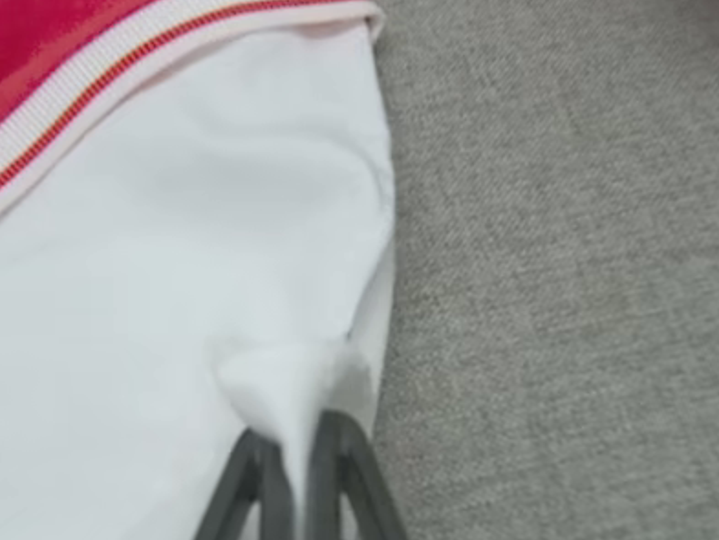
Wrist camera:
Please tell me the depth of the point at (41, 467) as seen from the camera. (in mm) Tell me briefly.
Looking through the camera, the point at (41, 467) is about 118 mm away.
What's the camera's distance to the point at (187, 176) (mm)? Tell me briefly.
The point at (187, 176) sits 140 mm from the camera.
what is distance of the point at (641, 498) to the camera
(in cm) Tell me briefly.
Relative to the camera, the point at (641, 498) sits at a depth of 11 cm.
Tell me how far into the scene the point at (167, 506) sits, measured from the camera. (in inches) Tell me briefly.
The point at (167, 506) appears at a camera distance of 4 in.
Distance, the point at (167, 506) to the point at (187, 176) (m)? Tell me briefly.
Going straight from the point at (167, 506) to the point at (187, 176) covers 0.05 m.
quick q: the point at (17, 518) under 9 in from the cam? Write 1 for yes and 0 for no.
1
